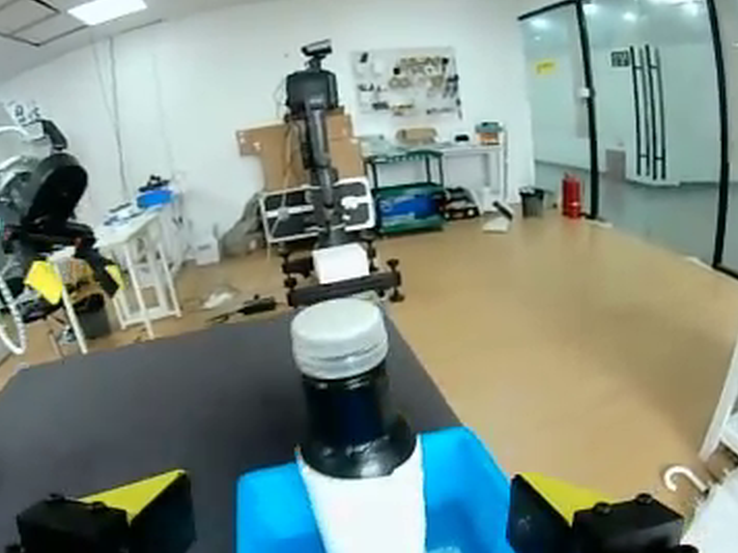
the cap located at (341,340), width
Roughly 3.6 cm.
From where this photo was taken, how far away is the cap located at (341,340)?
Roughly 17.0 cm.
